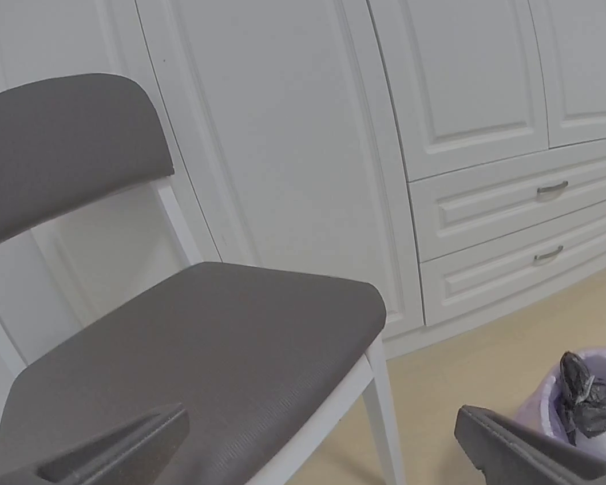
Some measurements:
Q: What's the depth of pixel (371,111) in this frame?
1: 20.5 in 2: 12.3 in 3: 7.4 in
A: 1
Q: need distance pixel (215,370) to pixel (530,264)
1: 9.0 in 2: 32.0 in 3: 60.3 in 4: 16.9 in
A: 2
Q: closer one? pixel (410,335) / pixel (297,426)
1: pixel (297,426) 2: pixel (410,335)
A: 1
